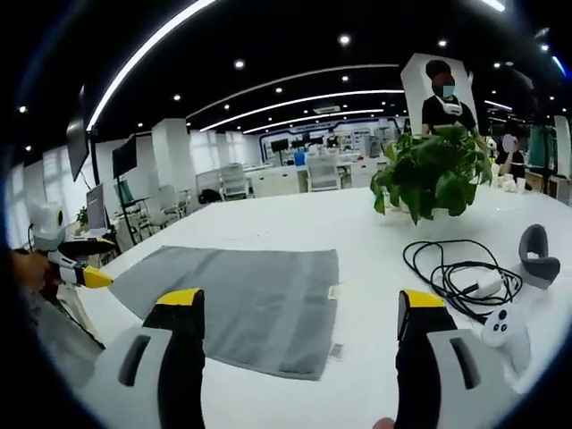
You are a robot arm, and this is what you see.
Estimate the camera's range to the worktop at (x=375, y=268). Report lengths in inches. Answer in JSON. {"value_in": 14.8}
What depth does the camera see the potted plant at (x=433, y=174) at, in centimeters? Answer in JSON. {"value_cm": 35.3}
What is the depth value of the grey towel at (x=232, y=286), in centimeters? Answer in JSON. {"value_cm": 39.1}
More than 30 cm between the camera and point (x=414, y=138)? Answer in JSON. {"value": true}
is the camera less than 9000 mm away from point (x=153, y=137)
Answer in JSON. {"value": true}
